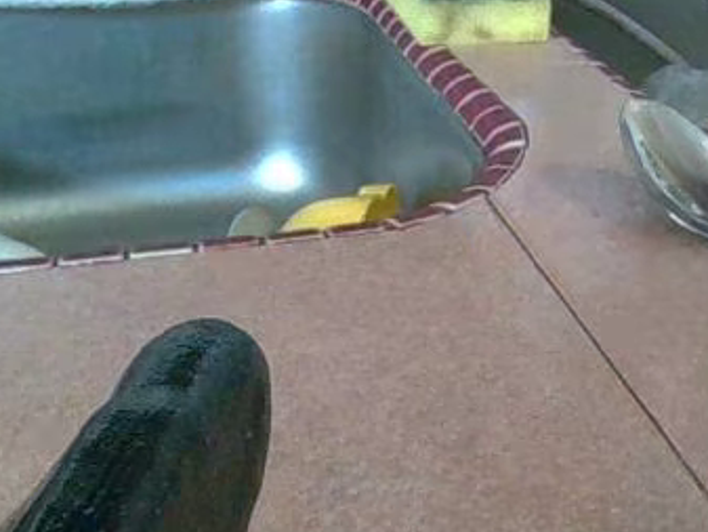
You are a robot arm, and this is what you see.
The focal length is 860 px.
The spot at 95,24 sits 521 millimetres from the camera.
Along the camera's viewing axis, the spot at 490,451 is 183 millimetres out.
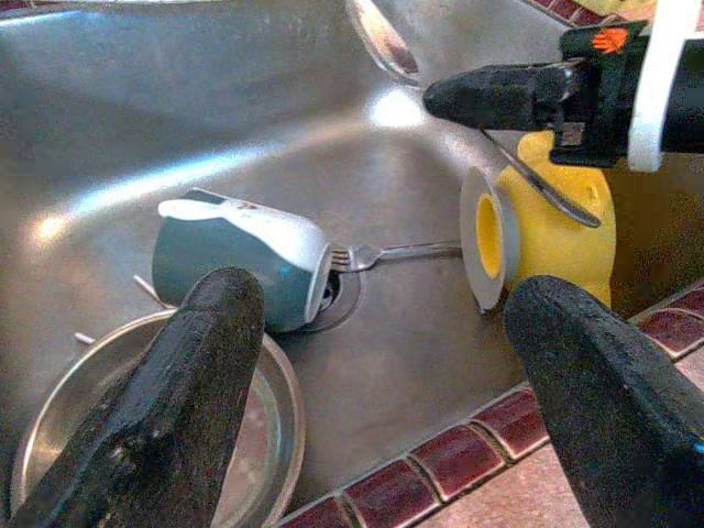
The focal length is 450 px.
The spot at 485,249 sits 284 millimetres from the camera.
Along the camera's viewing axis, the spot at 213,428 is 73 millimetres out.
